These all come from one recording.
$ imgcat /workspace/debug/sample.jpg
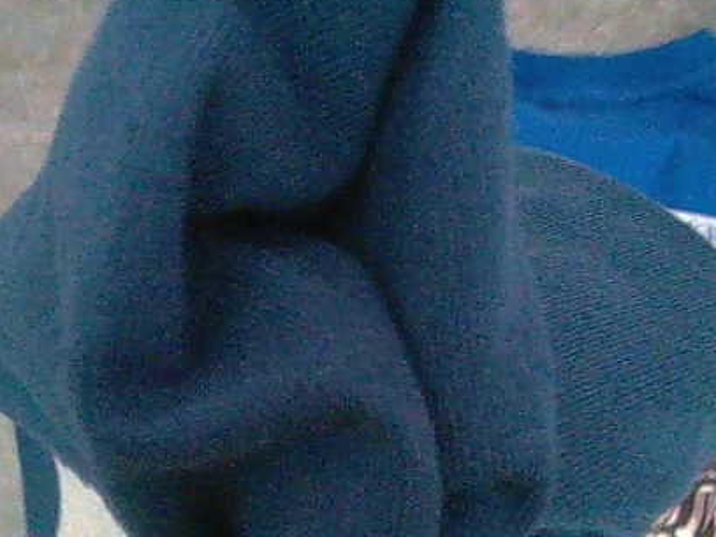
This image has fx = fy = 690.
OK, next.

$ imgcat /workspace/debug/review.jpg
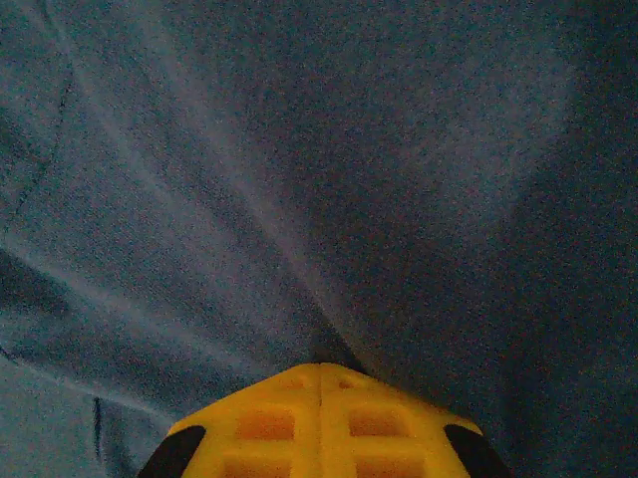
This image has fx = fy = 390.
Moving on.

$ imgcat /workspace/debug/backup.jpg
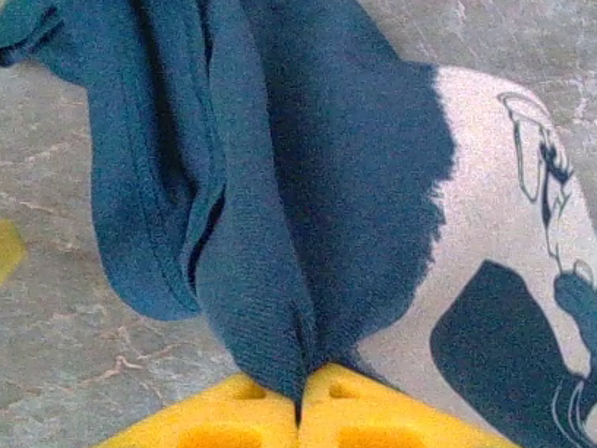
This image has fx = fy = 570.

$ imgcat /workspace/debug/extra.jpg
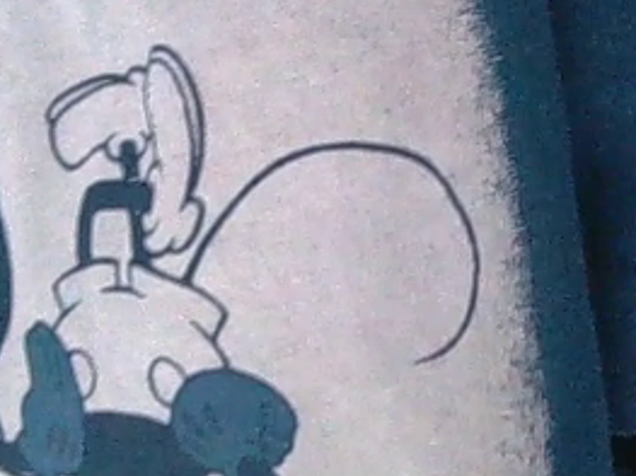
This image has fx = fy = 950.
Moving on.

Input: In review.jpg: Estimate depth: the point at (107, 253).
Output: 4.1 inches
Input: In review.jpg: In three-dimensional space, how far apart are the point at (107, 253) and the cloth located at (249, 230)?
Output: 1.8 inches
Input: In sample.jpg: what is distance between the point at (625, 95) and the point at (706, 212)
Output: 2.4 inches
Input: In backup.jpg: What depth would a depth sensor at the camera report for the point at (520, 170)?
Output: 7.0 inches
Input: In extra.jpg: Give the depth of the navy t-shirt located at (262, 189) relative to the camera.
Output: 5.8 inches
